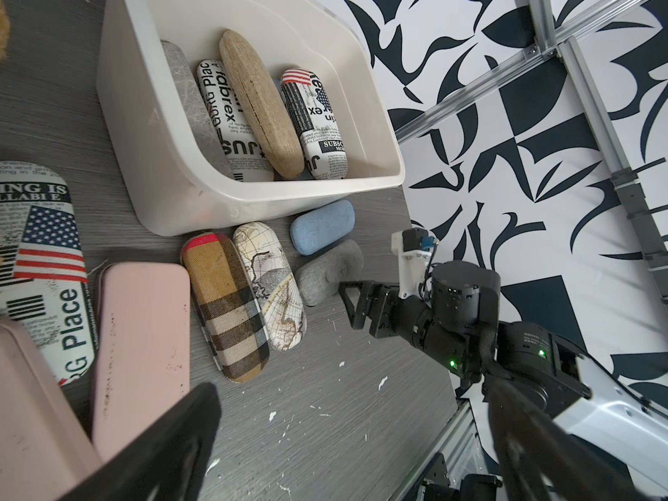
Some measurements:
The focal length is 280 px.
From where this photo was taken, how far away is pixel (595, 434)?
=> About 26.7 centimeters from the camera.
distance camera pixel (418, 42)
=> It's about 57.3 centimeters away.
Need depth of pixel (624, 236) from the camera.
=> It's roughly 55.4 centimeters from the lens.
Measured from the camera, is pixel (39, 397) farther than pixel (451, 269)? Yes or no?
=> no
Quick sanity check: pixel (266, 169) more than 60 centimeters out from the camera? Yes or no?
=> no
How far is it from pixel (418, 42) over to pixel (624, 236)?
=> Straight line: 57.6 centimeters.
